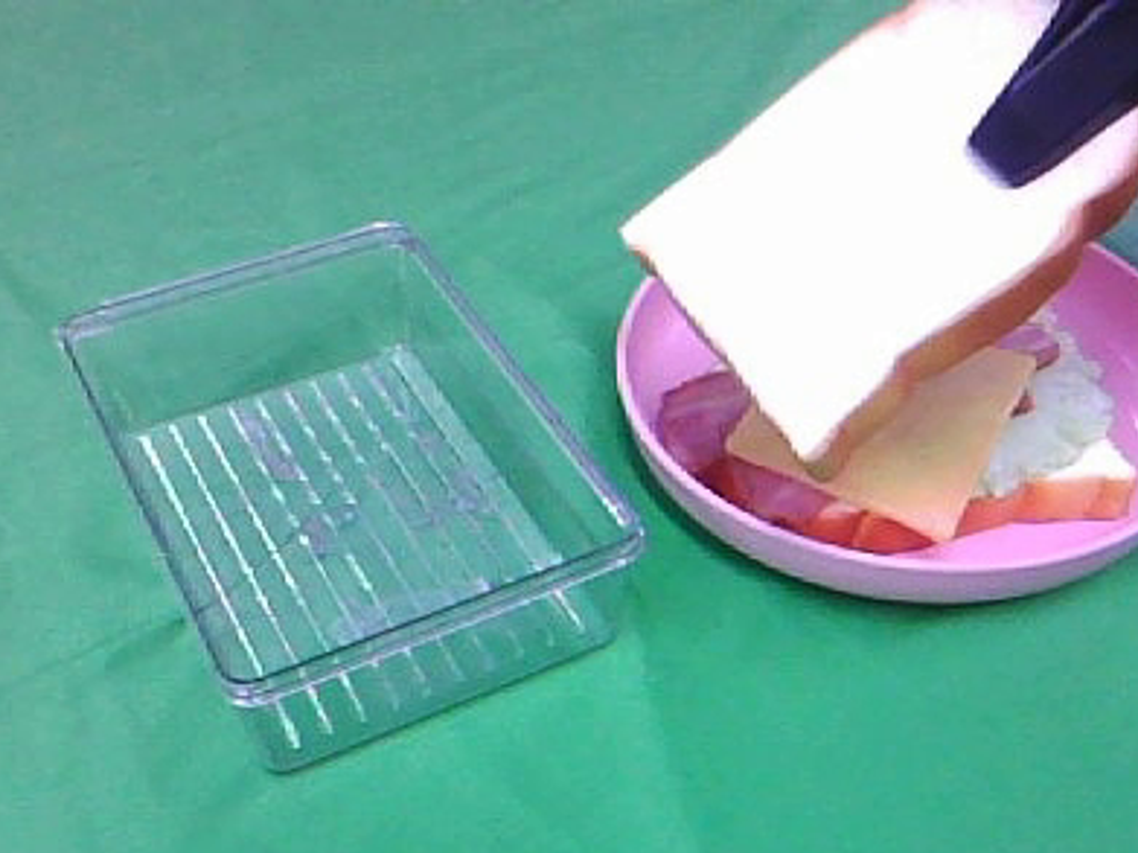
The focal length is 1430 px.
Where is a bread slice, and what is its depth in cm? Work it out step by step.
Position in the image: (839, 248)
Endpoints: (806, 80), (1009, 331)
Apparent size = sqrt((1009 - 806)^2 + (331 - 80)^2) = 323 px
Physical size ≈ 9.1 cm
Distance = focal length * physical size / apparent size = 1430 * 9.1 / 323 = 40.3 cm
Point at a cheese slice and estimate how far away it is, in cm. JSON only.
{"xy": [915, 473], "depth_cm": 48.1}
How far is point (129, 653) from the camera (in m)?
0.466
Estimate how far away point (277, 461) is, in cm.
52.6
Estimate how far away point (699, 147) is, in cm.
66.4
